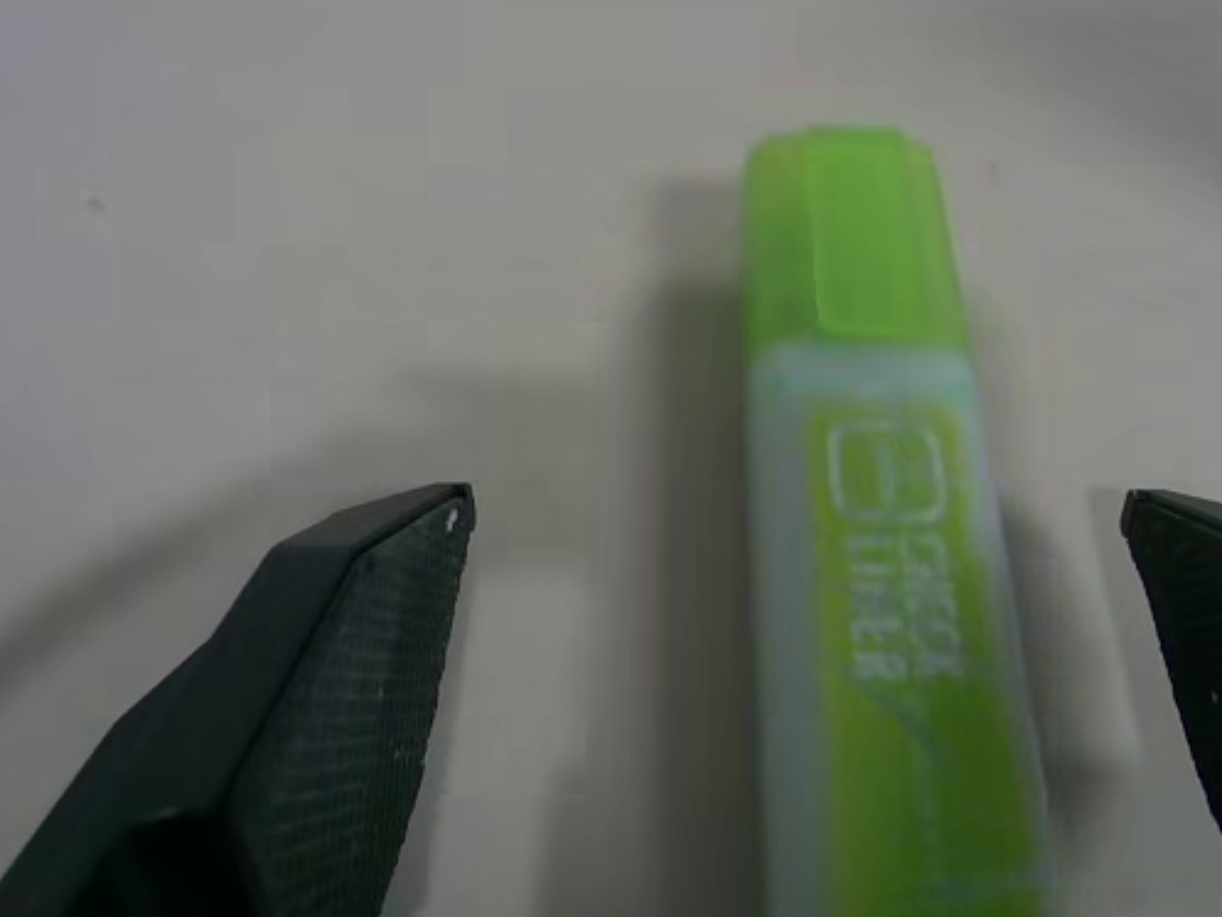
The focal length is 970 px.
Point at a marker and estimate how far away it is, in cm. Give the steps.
Location: (886, 586)
Opposite edges: (754, 586), (1007, 576)
Apparent size = sqrt((1007 - 754)**2 + (586 - 576)**2) = 253 px
Real size ~ 2.3 cm
Distance = focal length * real size / apparent size = 970 * 2.3 / 253 = 8.8 cm
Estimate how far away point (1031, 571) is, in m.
0.109
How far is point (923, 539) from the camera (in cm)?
8.9
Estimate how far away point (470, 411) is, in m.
0.114
